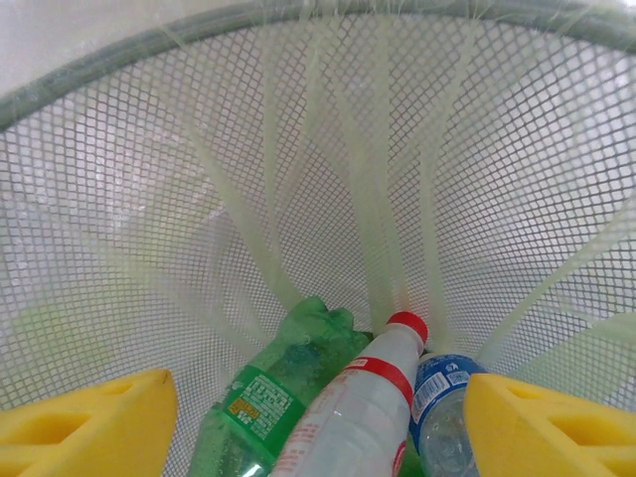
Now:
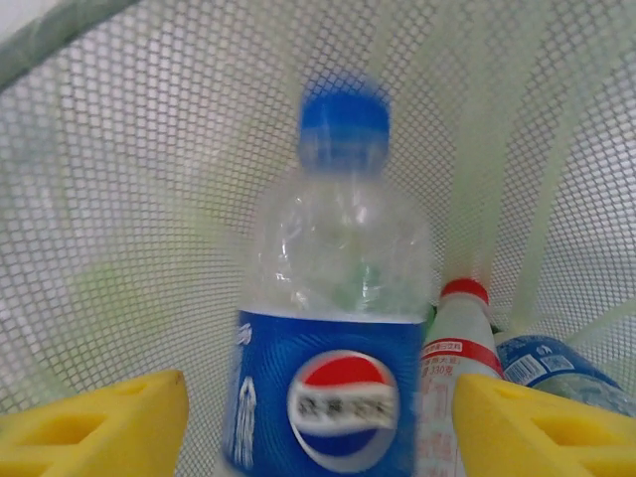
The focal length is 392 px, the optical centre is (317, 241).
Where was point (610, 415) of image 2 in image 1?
on the gripper
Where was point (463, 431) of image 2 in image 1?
on the gripper
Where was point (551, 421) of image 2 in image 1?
on the gripper
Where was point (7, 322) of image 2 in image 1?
out of view
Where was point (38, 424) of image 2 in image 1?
on the gripper
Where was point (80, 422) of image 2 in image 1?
on the gripper
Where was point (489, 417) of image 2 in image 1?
on the gripper
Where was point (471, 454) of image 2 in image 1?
on the gripper
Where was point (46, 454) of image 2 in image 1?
on the gripper
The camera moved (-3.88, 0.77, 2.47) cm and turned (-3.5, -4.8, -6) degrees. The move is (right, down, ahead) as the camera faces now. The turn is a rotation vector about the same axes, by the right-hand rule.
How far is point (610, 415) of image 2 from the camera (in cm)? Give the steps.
Same point in image 1: it moves with the camera, so can't triangulate
Depth ≈ 6.9 cm
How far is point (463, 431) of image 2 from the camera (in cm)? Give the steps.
Same point in image 1: it moves with the camera, so can't triangulate
Depth ≈ 8.6 cm
